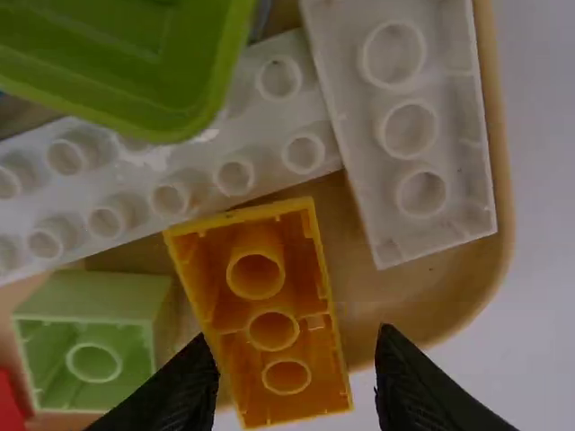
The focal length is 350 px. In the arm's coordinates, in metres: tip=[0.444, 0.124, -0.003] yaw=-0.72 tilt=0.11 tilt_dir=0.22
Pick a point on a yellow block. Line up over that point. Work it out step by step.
Yellow block: at (310, 350)
Going straight down, the gripper lands at: (297, 346)
Error right in the image: about 0.004 m
Error up in the image: about 0.000 m
Image right, in the arm's axes = (cos(yaw), sin(yaw)) = (cos(-0.72), sin(-0.72)) = (0.752, -0.659)
Image up, in the arm's axes = (-sin(yaw), cos(yaw)) = (0.659, 0.752)
Move = error right * image right + error up * image up = 0.004 * (0.752, -0.659) + 0.000 * (0.659, 0.752) = (0.003, -0.003) m
Target = tip + move = (0.444, 0.124) + (0.003, -0.003) = (0.447, 0.121) m
Length of the move = sqrt(0.003^2 + (-0.003)^2) = 0.004 m
Already lined up (within 0.02 m)? 0.004 < 0.02, so yes
